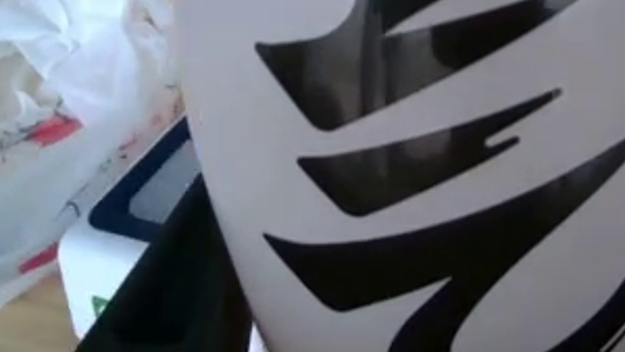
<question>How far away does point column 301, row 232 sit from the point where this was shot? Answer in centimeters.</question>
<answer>7.6 centimeters</answer>
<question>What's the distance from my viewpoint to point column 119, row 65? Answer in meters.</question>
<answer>0.473 meters</answer>
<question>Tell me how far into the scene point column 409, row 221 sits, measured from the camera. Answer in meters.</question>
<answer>0.070 meters</answer>
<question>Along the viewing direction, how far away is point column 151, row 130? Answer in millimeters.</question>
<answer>421 millimeters</answer>
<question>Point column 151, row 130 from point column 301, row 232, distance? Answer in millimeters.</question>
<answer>359 millimeters</answer>
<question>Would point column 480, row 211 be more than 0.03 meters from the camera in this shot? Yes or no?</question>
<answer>yes</answer>
